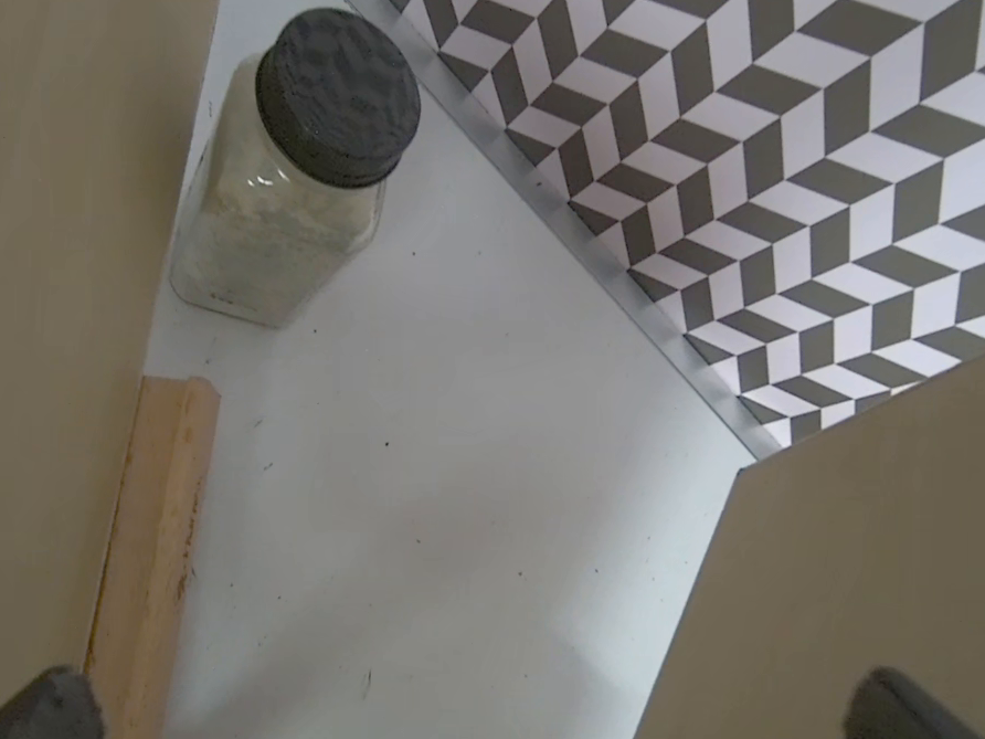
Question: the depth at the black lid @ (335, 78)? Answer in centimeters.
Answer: 22 centimeters

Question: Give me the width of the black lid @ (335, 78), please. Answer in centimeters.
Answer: 5 centimeters

